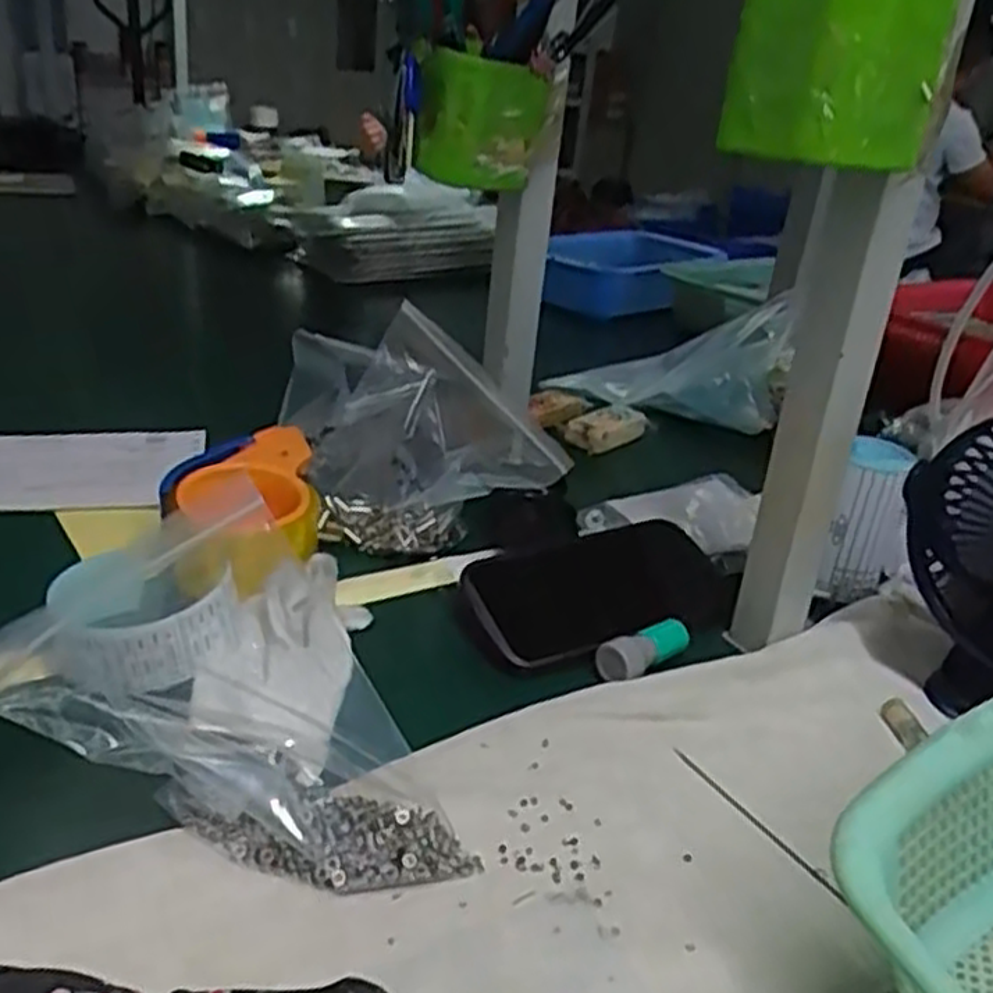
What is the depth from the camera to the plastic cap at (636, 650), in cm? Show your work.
Edges: (595, 668), (689, 634)
Real size parallel to the image plane: about 5.7 cm
Size in pixels = sqrt((689 - 595)^2 + (668 - 634)^2) = 100 px
Focal length: about 930 px
Distance from the camera = focal length * real size / size in pixels = 930 * 5.7 / 100 = 53.0 cm
